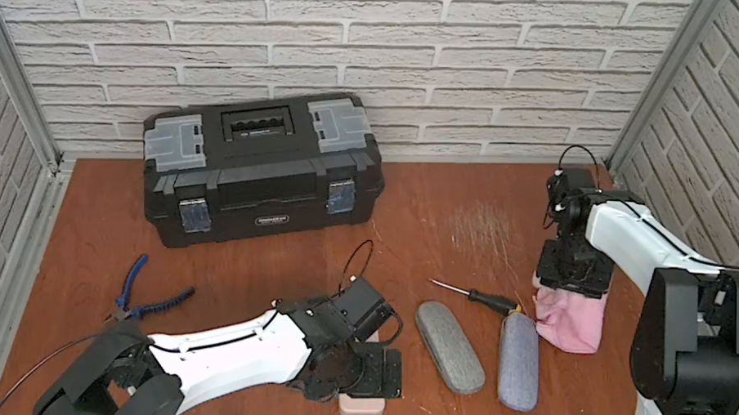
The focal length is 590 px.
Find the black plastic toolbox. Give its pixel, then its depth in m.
(257, 168), 0.974 m
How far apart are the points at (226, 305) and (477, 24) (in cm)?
65.7
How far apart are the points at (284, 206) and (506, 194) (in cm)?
47.4
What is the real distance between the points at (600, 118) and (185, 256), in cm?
86.1
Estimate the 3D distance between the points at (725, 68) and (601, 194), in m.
0.429
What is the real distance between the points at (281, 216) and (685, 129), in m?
0.735
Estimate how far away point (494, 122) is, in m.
1.206
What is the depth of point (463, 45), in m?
1.067
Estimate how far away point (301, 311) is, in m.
0.657
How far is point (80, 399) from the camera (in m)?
0.485
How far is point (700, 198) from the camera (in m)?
1.009
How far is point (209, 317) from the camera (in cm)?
100.6
